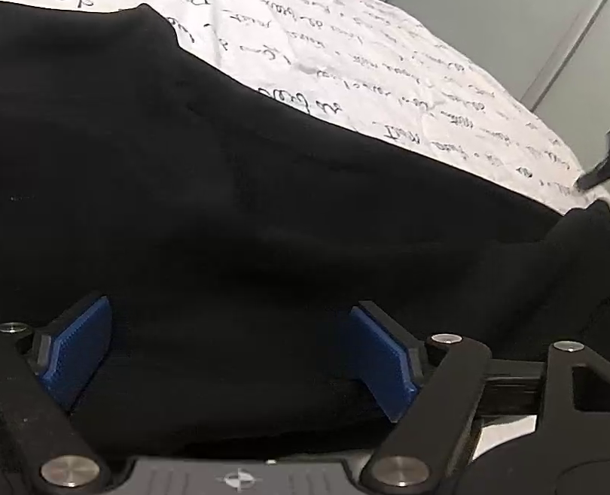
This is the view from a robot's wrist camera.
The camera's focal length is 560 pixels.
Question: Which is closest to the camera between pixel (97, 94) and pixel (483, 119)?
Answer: pixel (97, 94)

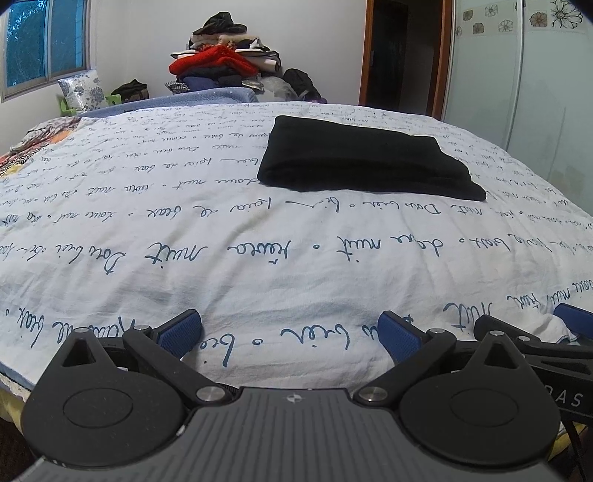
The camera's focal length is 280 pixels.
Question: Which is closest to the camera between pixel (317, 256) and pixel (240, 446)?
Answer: pixel (240, 446)

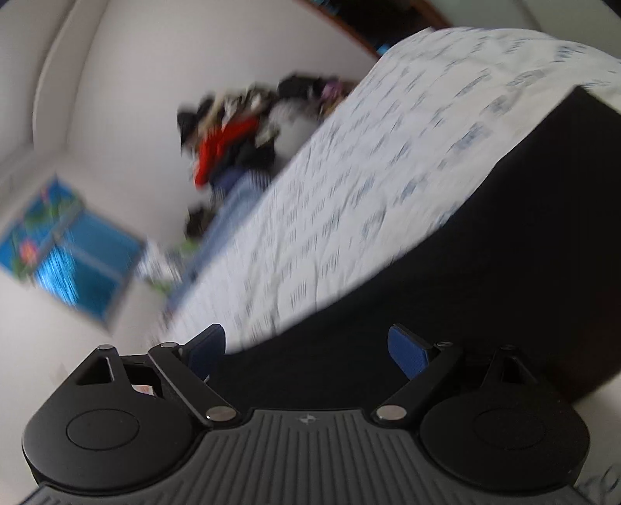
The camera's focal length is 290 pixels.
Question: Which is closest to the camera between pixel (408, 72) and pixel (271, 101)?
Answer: pixel (408, 72)

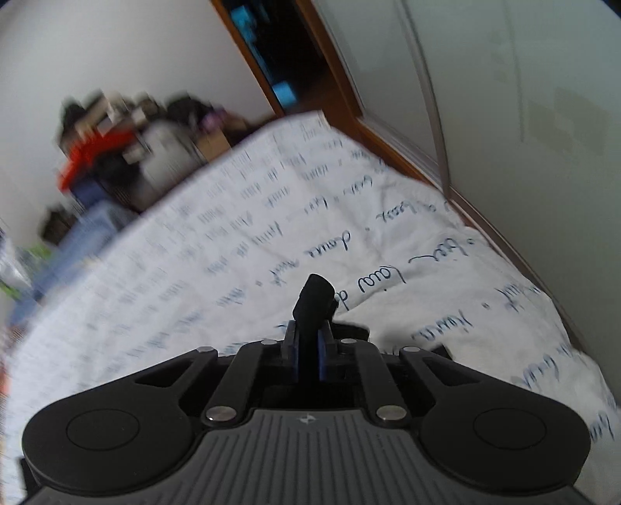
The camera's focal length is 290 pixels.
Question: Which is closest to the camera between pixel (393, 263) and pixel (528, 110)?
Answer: pixel (393, 263)

